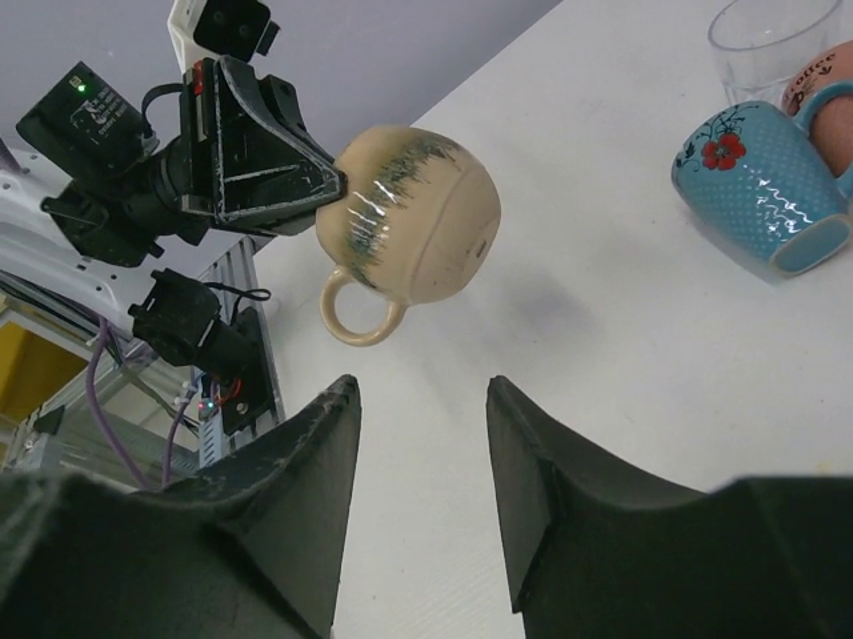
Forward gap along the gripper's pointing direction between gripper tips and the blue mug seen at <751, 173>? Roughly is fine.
20 centimetres.
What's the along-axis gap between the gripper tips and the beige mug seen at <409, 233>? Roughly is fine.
The beige mug seen at <409, 233> is 12 centimetres ahead.
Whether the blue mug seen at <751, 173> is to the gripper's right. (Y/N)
Y
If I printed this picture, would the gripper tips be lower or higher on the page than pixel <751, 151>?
In the picture, the gripper tips appear lower than pixel <751, 151>.
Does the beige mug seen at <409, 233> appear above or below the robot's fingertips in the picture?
In the picture, the beige mug seen at <409, 233> is above the robot's fingertips.
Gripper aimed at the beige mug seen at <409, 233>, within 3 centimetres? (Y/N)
N
